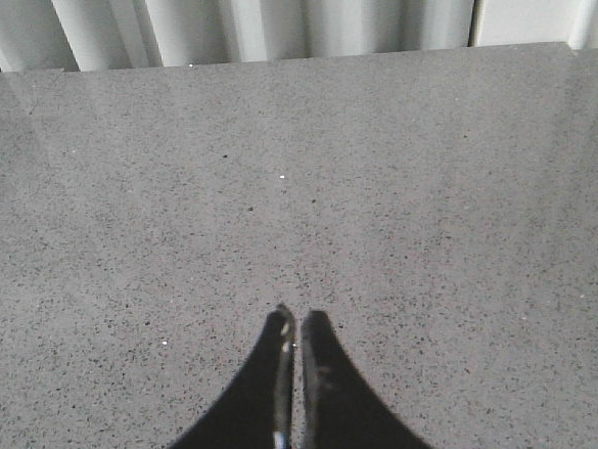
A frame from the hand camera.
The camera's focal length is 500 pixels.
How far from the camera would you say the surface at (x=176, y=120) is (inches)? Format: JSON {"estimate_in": 23.4}
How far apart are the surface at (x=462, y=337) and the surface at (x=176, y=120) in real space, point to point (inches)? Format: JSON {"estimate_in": 16.0}
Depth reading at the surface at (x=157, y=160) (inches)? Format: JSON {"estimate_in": 21.3}
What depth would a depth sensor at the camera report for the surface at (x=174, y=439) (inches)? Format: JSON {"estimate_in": 12.9}
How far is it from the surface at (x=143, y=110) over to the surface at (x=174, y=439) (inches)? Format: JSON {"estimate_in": 16.3}
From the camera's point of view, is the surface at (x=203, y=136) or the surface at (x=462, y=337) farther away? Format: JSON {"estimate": "surface at (x=203, y=136)"}
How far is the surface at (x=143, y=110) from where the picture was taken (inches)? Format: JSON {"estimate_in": 24.2}
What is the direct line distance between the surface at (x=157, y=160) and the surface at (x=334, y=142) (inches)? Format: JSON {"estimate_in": 7.6}
